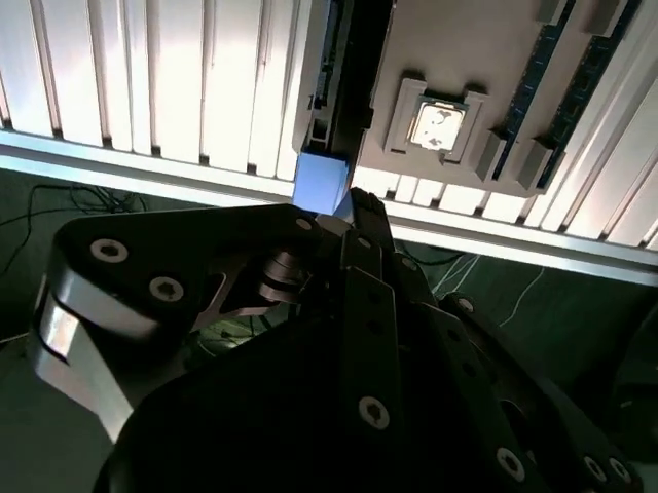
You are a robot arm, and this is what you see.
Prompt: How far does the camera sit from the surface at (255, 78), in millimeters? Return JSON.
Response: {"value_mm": 303}

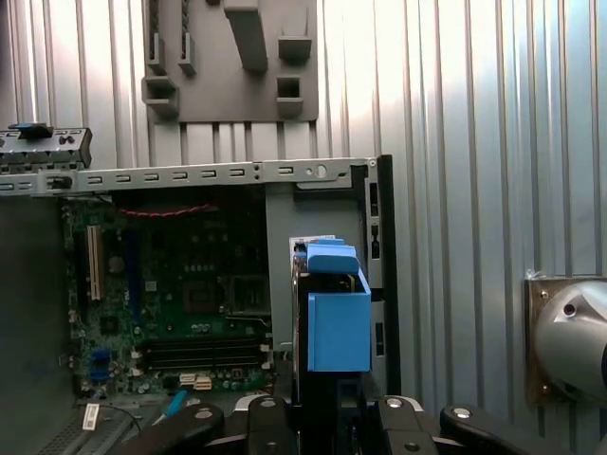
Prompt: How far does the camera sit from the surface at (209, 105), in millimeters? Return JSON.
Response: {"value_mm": 455}

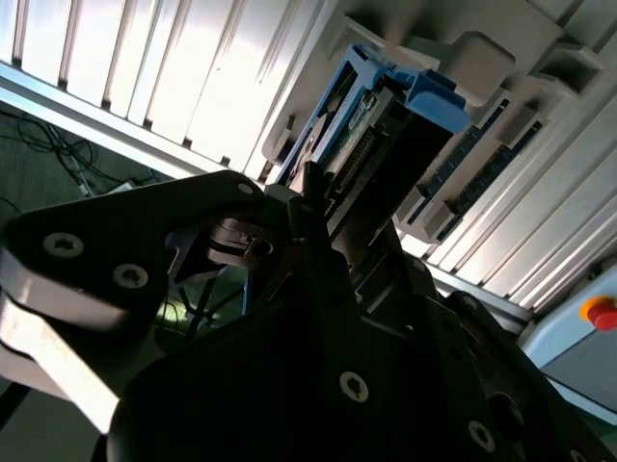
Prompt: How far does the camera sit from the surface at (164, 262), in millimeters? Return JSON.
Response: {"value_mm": 77}

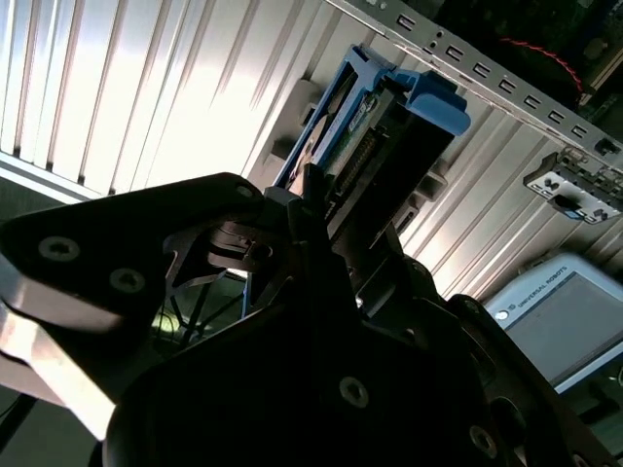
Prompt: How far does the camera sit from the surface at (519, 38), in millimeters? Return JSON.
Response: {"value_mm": 379}

